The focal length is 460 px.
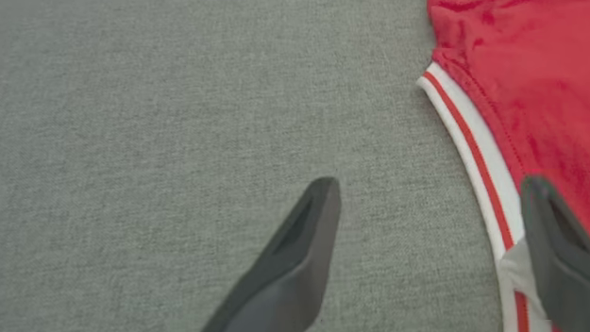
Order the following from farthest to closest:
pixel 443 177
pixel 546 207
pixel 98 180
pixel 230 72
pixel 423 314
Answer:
pixel 230 72
pixel 98 180
pixel 443 177
pixel 423 314
pixel 546 207

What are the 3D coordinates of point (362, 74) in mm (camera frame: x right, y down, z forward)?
(30, -42, 209)

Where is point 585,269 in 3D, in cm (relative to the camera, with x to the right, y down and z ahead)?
(4.7, 1.7, 6.8)

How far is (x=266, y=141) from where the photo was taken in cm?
19.6

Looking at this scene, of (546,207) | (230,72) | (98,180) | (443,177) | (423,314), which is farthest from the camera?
(230,72)

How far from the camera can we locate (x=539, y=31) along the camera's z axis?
0.655 ft

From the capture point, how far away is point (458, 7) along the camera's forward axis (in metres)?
0.220

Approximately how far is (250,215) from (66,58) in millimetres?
141

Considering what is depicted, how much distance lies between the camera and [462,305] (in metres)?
0.143

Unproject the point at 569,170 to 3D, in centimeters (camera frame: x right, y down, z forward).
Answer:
(10.2, 0.2, 15.6)

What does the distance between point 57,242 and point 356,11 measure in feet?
0.543

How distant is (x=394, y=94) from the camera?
0.198 metres

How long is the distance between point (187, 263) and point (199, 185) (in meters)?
0.032

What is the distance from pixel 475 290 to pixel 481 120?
6.8cm

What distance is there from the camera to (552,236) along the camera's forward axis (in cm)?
7.6

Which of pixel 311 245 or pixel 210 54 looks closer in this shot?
pixel 311 245

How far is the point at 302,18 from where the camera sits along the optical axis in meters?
0.241

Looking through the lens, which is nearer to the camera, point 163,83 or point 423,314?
point 423,314

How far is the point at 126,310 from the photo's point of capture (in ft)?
0.549

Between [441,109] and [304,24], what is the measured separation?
0.303 ft

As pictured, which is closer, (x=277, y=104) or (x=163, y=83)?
(x=277, y=104)

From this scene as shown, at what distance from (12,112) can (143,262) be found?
11.1 cm

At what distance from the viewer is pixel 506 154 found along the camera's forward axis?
0.164 meters
